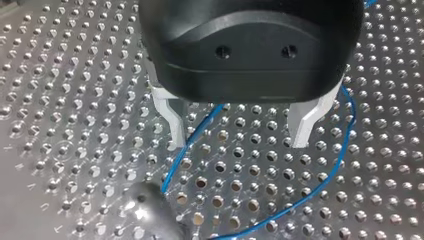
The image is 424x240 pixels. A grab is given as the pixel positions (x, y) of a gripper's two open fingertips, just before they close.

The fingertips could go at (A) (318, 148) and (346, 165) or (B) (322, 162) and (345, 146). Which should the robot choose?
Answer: A

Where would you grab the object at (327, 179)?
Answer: [[319, 145], [348, 162]]

